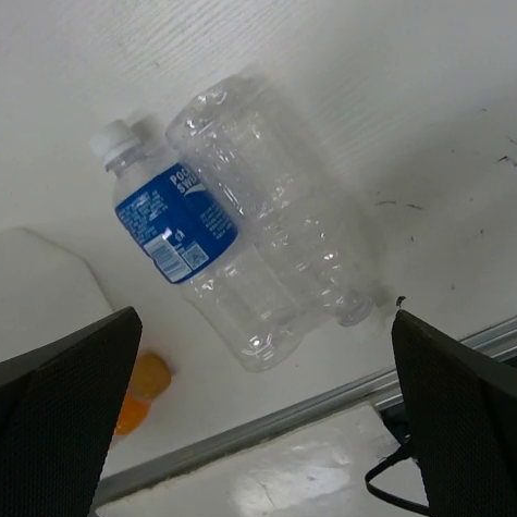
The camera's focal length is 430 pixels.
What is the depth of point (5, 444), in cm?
7.9
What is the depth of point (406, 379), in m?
0.130
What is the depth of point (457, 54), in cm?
26.8
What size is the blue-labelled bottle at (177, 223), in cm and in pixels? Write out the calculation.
Real size ≈ 23.9 cm
Edge pixels: (103, 131), (286, 357)
Size in pixels = sqrt((286 - 103)^2 + (357 - 131)^2) = 291 px
